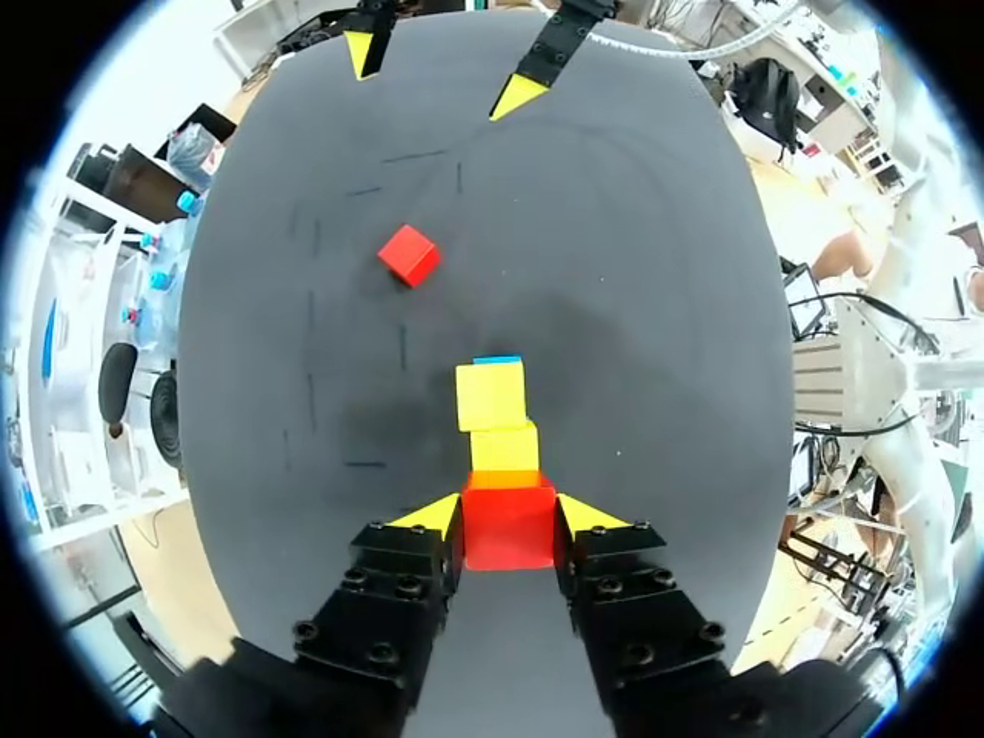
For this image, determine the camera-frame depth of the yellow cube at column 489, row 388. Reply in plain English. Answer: The depth is 0.145 meters.
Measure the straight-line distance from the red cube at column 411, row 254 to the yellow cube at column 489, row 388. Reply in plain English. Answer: It's about 0.124 meters.
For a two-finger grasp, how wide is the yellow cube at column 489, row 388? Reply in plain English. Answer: 0.030 meters wide.
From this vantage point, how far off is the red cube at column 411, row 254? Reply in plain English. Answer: Maybe 0.207 meters.
